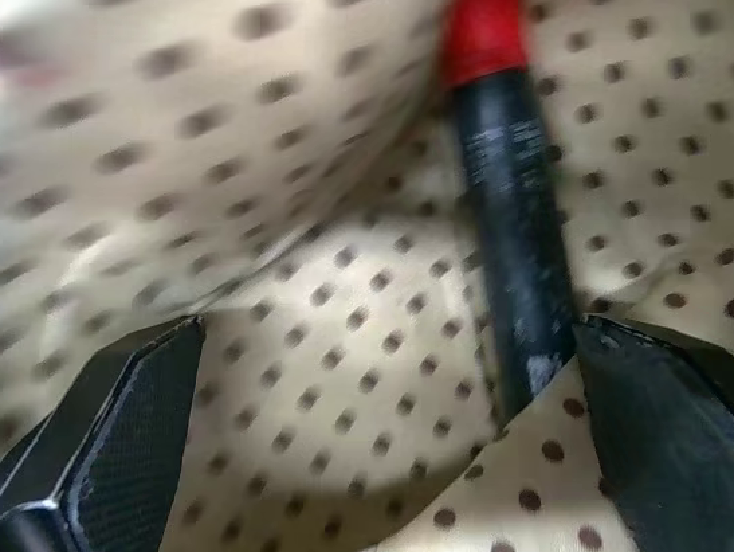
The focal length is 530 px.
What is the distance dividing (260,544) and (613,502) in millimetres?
64

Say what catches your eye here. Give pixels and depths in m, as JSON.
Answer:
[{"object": "slim red-capped marker", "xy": [515, 231], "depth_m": 0.100}]

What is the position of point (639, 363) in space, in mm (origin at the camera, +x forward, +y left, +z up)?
(80, -40, -13)

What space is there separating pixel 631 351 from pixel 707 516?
2.4 centimetres

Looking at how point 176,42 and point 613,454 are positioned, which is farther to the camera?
point 613,454

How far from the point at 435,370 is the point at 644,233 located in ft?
0.17

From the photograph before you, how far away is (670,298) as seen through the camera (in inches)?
4.08

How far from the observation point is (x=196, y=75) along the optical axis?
2.51 inches

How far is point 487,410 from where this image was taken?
0.11 metres

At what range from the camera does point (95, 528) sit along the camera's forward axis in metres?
0.06

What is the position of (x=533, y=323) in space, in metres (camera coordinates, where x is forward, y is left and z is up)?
(0.100, -0.031, -0.009)

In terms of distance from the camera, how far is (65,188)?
0.07 metres

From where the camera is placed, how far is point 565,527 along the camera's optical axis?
86 mm

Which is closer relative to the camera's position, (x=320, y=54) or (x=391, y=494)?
(x=320, y=54)

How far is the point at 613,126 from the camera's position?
11.1 cm

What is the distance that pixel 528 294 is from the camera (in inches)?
4.03

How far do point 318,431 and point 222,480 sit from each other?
0.069 ft

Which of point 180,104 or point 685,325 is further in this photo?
point 685,325
